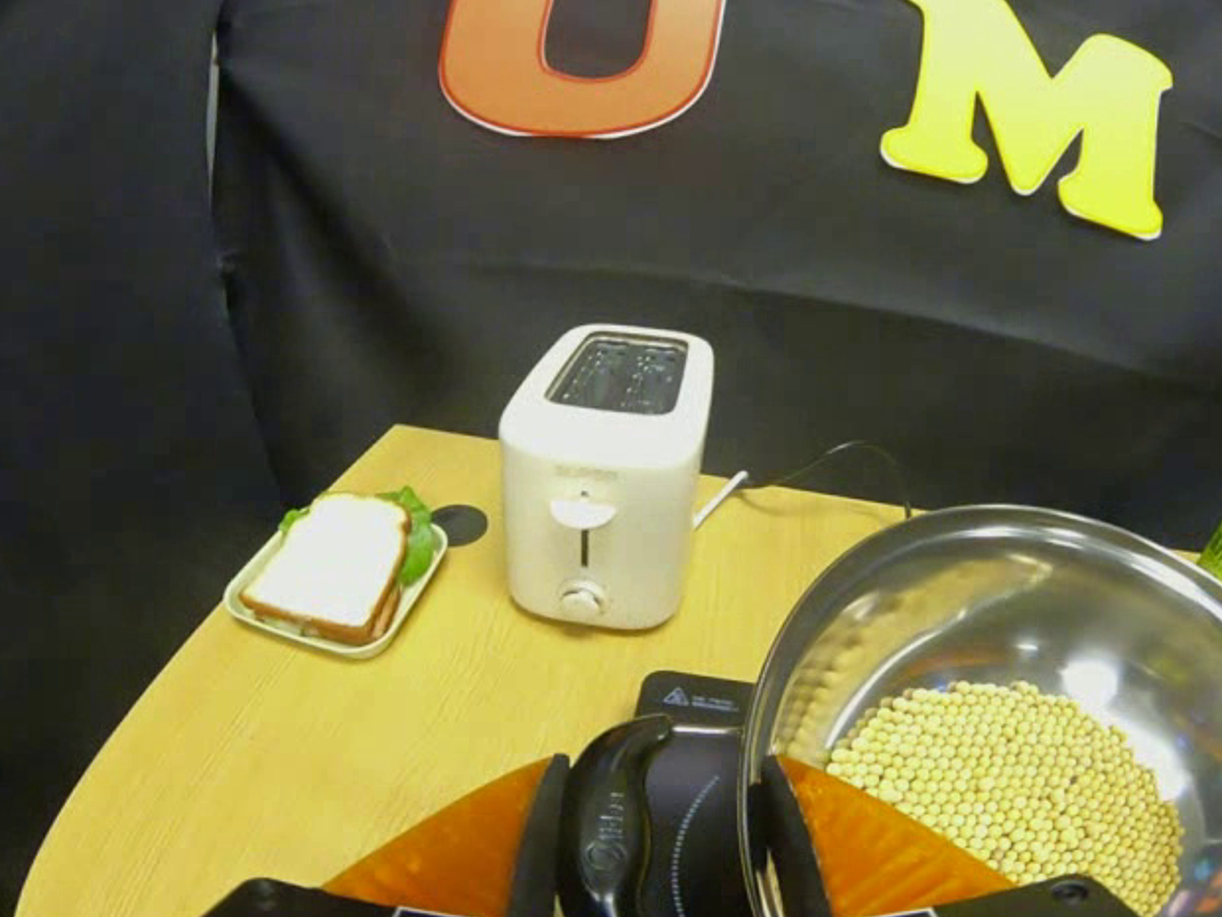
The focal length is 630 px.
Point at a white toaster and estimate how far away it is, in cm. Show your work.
Location: (602, 476)
Opposite edges: (500, 464), (696, 486)
Apparent size = √((696 − 500)² + (486 − 464)²) = 197 px
Physical size ≈ 11.0 cm
Depth = focal length × physical size / apparent size = 630 × 11.0 / 197 = 35.2 cm
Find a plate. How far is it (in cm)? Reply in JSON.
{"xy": [405, 608], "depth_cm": 37.1}
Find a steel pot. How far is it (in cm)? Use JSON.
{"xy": [1065, 614], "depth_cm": 22.7}
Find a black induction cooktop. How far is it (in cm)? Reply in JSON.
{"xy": [692, 697], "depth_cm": 31.4}
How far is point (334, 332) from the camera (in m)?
0.57
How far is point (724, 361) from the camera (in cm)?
62.1
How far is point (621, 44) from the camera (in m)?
0.45
